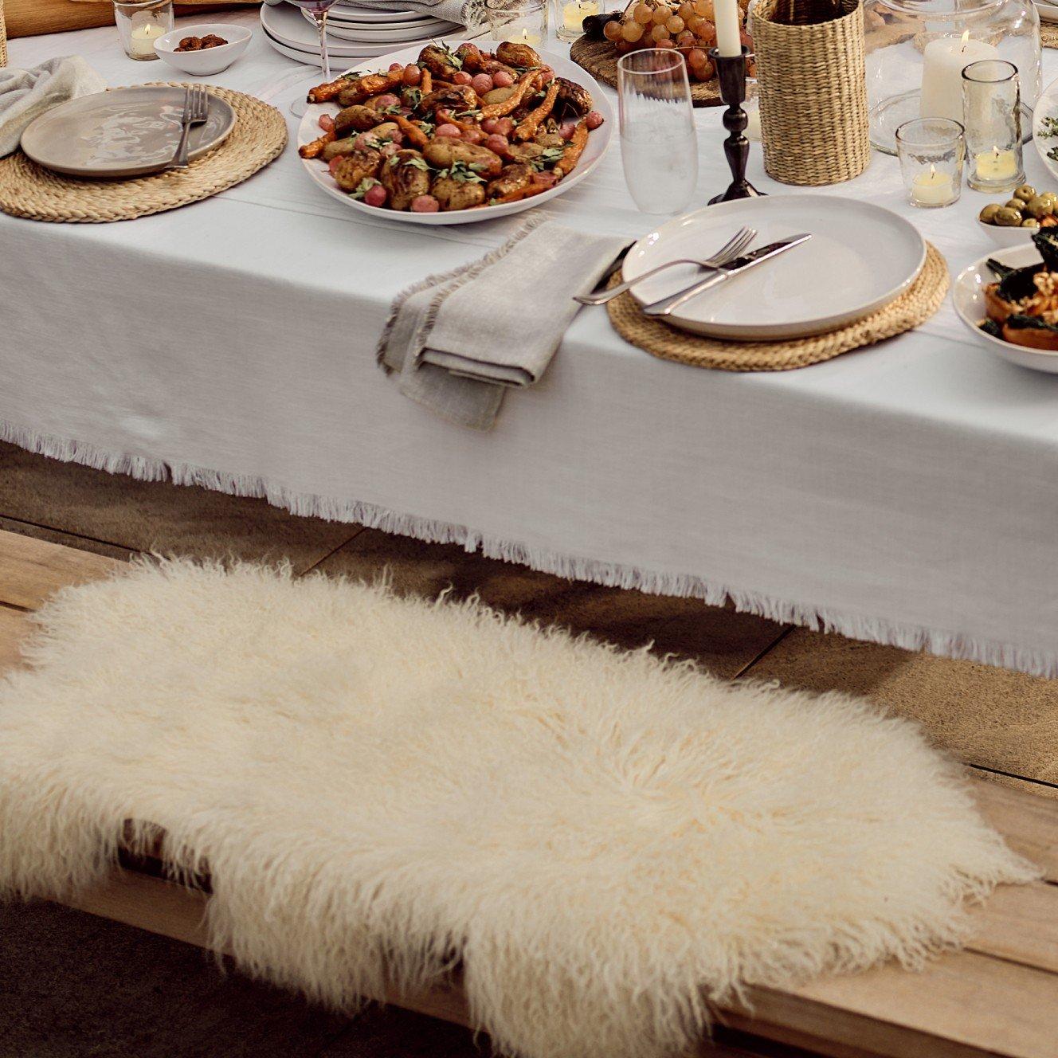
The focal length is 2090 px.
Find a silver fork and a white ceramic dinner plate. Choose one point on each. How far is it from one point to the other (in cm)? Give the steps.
Silver fork: at (705, 264), depth ≈ 225.0 cm
White ceramic dinner plate: at (484, 210), depth ≈ 241.1 cm
Offset across the image ≈ 25.4 cm
Depth offset = 241.1 - 225.0 = 16.1 cm
Distance = √(offset across the image² + depth offset²) = √(25.4² + 16.1²) = 30.1 cm
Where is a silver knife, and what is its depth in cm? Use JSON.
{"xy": [724, 274], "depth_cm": 223.1}
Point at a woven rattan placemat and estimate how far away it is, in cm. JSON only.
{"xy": [793, 348], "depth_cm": 216.9}
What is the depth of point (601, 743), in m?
2.125
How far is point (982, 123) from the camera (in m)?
2.412
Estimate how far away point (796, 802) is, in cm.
204.0
